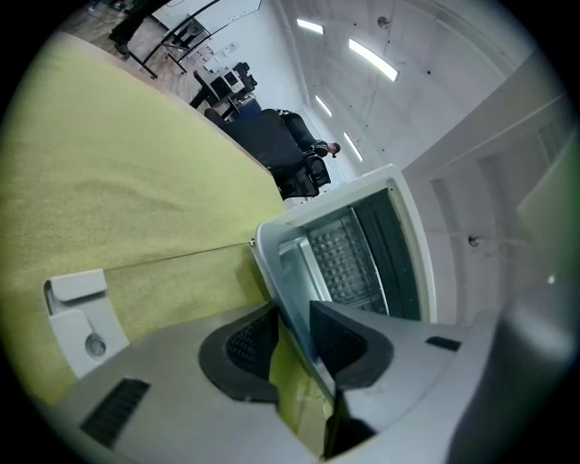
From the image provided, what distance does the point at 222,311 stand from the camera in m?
0.13

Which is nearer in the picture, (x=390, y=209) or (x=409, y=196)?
(x=409, y=196)

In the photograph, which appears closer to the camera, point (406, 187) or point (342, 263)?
point (406, 187)

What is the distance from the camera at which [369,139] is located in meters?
3.25

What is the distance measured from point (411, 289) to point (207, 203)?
0.37 m

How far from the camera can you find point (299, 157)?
2.924 ft

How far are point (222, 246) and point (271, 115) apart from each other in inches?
44.61

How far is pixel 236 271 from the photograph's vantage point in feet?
0.60

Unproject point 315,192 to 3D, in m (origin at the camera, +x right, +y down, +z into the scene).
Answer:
(0.253, -0.422, 1.351)

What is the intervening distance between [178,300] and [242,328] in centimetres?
8.1

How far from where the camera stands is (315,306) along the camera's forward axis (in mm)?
95

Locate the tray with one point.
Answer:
(293, 271)

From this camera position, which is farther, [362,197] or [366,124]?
[366,124]

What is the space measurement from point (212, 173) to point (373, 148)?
470.8cm

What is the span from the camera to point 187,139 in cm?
17.0

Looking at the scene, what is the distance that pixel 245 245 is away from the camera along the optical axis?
0.23 m

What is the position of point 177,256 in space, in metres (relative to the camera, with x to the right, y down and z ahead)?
(-0.113, 0.022, 0.112)

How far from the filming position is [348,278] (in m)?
0.43
